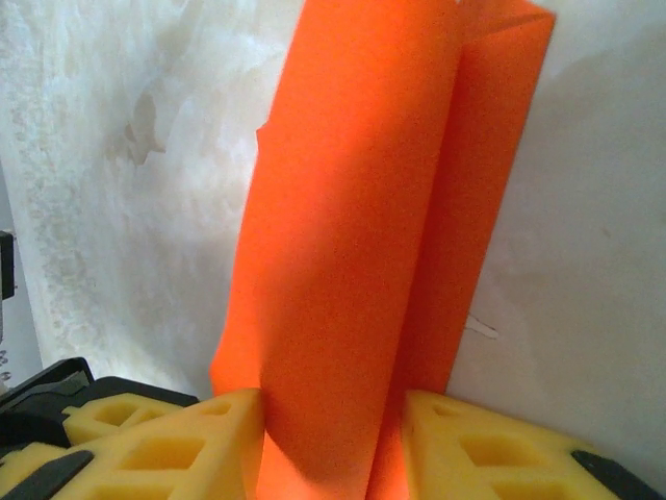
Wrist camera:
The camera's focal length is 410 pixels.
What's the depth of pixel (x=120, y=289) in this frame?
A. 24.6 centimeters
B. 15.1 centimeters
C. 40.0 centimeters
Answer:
A
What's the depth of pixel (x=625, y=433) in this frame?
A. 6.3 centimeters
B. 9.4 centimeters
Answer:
A
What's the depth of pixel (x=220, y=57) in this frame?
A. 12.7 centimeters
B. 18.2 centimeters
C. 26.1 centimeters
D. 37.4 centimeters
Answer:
A
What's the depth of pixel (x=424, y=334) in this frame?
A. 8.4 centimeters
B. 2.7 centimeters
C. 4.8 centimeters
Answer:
A
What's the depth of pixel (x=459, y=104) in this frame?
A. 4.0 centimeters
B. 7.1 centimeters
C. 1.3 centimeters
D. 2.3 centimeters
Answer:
B
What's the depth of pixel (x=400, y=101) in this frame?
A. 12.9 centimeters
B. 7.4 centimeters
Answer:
B
